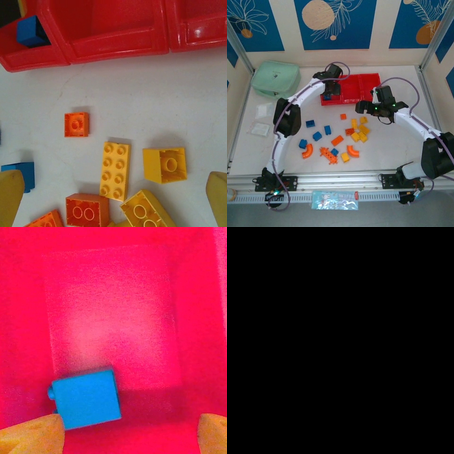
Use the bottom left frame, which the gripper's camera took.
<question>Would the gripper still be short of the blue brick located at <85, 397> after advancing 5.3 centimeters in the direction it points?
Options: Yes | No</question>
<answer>No</answer>
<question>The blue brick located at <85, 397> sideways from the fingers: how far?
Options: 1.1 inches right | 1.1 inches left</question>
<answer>1.1 inches left</answer>
